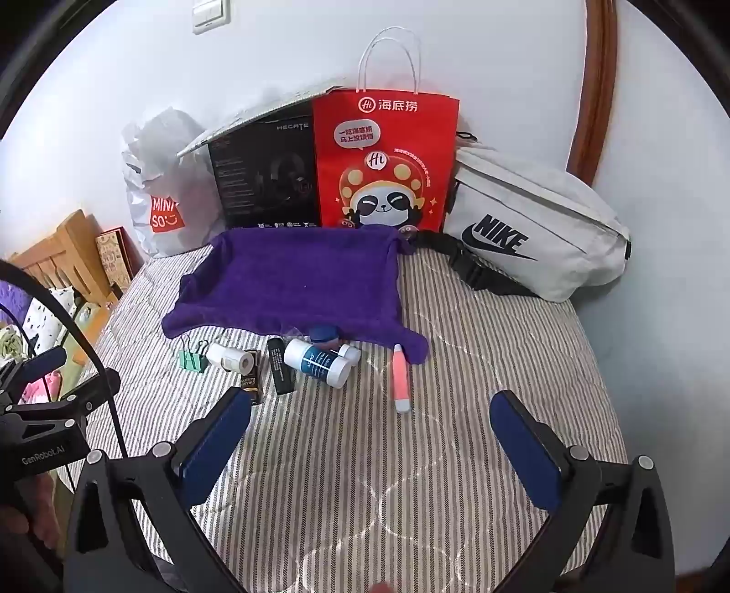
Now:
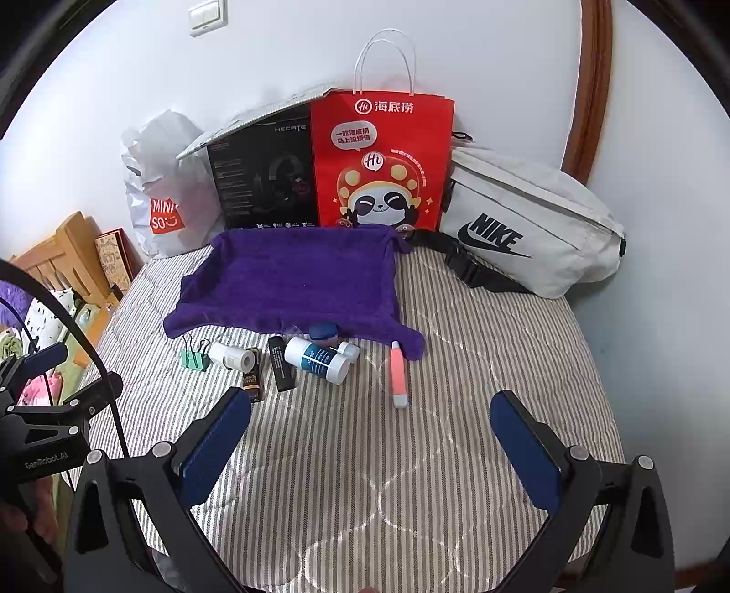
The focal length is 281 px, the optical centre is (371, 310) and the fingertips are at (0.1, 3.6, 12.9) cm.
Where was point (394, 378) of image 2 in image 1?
[396, 382]
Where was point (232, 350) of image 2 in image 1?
[230, 351]
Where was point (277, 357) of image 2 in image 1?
[276, 359]
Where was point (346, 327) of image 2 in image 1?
[347, 330]
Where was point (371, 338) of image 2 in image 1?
[372, 341]
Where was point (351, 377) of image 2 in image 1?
[352, 381]
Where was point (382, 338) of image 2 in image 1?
[384, 341]
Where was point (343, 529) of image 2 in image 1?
[342, 537]
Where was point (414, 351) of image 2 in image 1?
[417, 354]
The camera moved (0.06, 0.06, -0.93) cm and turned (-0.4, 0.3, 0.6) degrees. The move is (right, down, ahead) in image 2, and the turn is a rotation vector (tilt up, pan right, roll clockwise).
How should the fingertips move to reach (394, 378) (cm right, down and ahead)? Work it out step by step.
Same point in image 1: (396, 382)
Lens distortion: small
Without the rotation = (396, 382) rotated by (0.4, -0.3, -0.6) degrees = (395, 380)
Disparity in y = 380 − 378 = 2 px, too small to triangulate
Depth by eye ≈ 32.6 cm
Right of the camera ≈ 2.8 cm
Down from the camera ≈ 8.1 cm
From the fingertips = (right, down, depth) − fingertips = (2.8, 8.1, 32.6) − (0.1, 3.6, 12.9) = (2.7, 4.5, 19.7) cm
Would the fingertips close on that exact spot? no
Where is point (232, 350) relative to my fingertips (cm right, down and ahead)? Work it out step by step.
Same point in image 1: (230, 351)
Lens distortion: too large to triangulate
Depth by eye ≈ 32.2 cm
Right of the camera ≈ -17.6 cm
Down from the camera ≈ 5.1 cm
From the fingertips = (right, down, depth) − fingertips = (-17.6, 5.1, 32.2) − (0.1, 3.6, 12.9) = (-17.7, 1.5, 19.3) cm
Would the fingertips close on that exact spot? no
